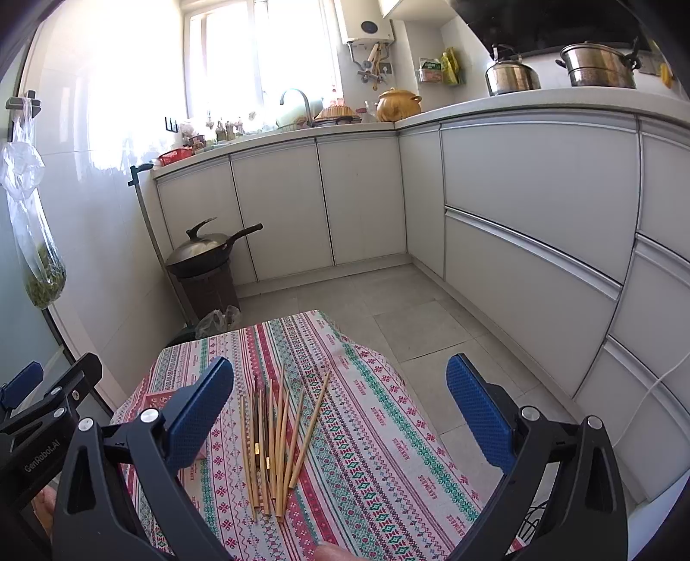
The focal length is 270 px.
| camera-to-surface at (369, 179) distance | 122 centimeters |
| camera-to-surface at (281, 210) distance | 120 centimeters |
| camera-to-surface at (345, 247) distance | 135 centimeters |
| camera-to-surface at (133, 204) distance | 81 centimeters |
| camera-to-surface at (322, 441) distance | 34 centimeters |
